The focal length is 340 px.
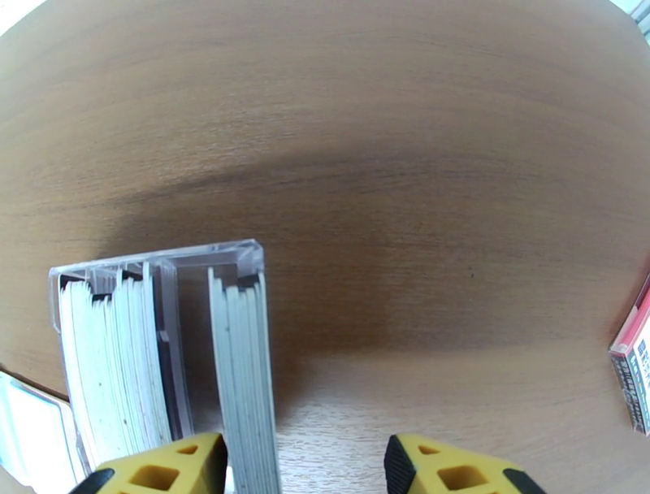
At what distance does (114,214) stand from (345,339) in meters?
0.134

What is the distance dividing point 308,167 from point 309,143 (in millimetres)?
12

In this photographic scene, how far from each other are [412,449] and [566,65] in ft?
0.803

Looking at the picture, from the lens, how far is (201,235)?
0.502 ft

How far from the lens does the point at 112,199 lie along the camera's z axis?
155mm

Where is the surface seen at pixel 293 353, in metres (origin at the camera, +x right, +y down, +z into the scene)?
(-0.011, 0.037, 0.150)

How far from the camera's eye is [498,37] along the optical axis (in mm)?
149

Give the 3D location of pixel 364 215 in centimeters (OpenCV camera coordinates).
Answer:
(2.0, -2.3, 15.0)

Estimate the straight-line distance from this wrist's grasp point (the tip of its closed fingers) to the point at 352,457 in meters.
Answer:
0.073

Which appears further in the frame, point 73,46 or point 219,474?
point 73,46

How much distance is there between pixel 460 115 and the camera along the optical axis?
0.489 feet

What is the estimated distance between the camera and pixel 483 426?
14.5cm

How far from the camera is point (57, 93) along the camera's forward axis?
6.29 inches

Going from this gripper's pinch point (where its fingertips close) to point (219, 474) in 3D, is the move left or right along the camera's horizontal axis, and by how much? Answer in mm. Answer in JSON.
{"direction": "left", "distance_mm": 29}

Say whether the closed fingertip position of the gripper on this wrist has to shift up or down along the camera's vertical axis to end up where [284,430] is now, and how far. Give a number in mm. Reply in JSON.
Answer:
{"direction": "down", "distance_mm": 27}

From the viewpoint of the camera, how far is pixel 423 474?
0.065 meters

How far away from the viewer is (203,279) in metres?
0.149

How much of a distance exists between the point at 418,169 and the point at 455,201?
2.3 cm

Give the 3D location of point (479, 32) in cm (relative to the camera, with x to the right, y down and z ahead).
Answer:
(9.8, -14.3, 15.0)

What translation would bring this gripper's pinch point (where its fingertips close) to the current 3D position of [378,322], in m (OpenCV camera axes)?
(0.023, -0.025, 0.059)

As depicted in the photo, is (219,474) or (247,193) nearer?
(219,474)

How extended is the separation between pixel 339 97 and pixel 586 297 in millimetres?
171

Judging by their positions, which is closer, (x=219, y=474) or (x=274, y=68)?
(x=219, y=474)

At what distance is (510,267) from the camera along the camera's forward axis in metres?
0.146

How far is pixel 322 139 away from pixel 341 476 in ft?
0.538
